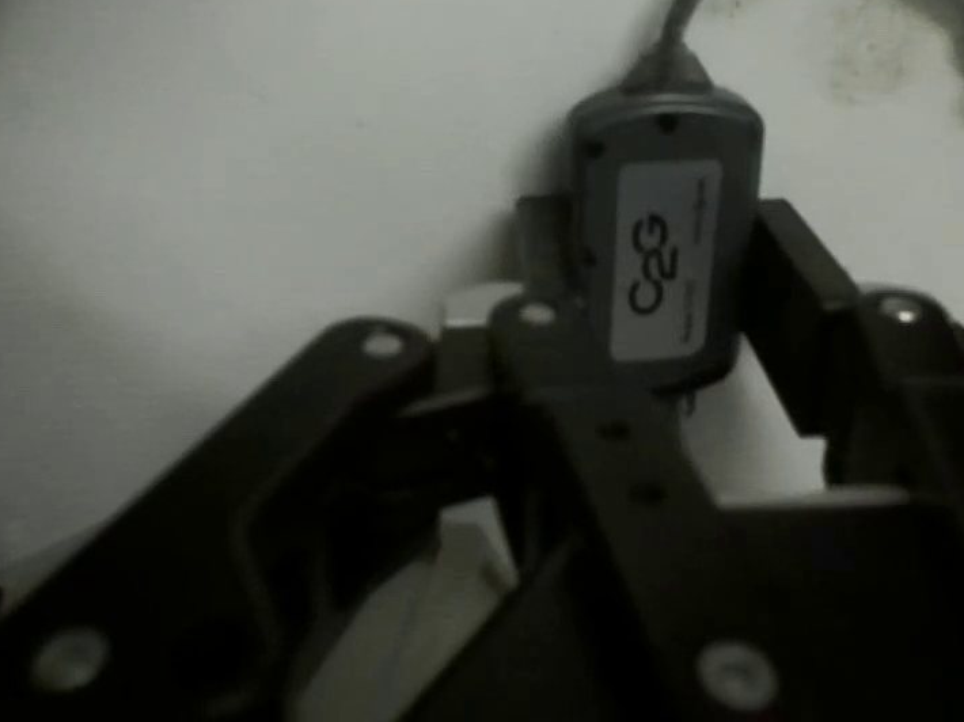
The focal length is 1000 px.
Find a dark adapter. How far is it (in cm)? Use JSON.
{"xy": [661, 133], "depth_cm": 15.0}
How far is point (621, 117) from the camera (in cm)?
14.9
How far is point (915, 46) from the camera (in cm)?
16.6
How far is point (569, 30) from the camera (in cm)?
16.5
